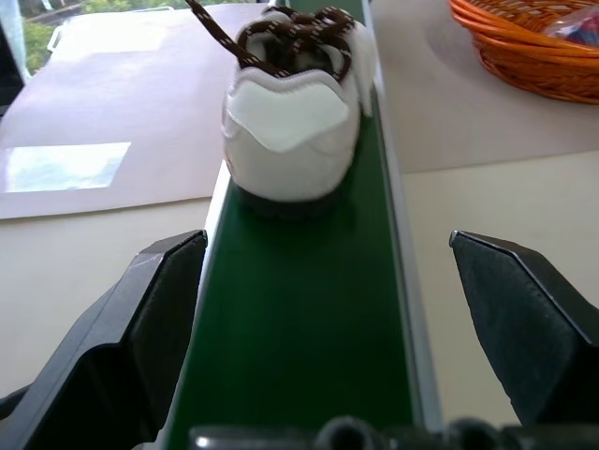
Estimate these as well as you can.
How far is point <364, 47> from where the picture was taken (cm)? About 16.6 cm.
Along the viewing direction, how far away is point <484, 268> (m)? Approximately 0.086 m.
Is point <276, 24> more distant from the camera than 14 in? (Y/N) N
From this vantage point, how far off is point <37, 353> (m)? Looks like 0.177 m.
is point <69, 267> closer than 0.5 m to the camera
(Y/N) Y
